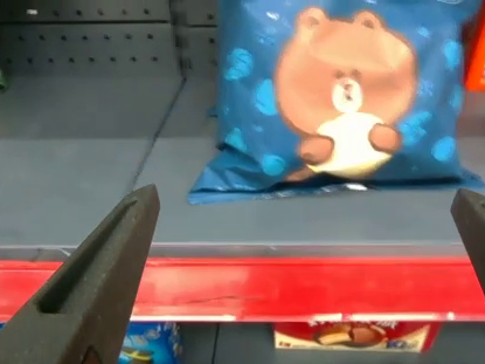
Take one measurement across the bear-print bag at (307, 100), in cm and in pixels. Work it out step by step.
Physical size ≈ 16.4 cm
Opposite edges: (218, 101), (462, 100)
Apparent size = √((462 − 218)² + (101 − 100)²) = 244 px
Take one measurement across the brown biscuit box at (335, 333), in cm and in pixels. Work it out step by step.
Physical size ≈ 26.4 cm
Opposite edges: (274, 332), (433, 337)
Apparent size = √((433 − 274)² + (337 − 332)²) = 159 px
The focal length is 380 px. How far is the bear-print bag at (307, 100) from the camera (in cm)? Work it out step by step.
Distance from the camera = focal length × physical size / apparent size = 380 × 16.4 / 244 = 25.5 cm
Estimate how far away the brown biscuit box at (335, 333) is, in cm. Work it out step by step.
Distance from the camera = focal length × physical size / apparent size = 380 × 26.4 / 159 = 63.1 cm
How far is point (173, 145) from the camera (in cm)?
33.6
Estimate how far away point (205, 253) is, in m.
0.241
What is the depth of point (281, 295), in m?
0.240
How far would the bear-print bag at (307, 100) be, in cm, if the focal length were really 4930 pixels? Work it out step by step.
Distance from the camera = focal length × physical size / apparent size = 4930 × 16.4 / 244 = 331.4 cm
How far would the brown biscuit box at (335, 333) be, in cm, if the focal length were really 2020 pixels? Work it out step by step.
Distance from the camera = focal length × physical size / apparent size = 2020 × 26.4 / 159 = 335.4 cm
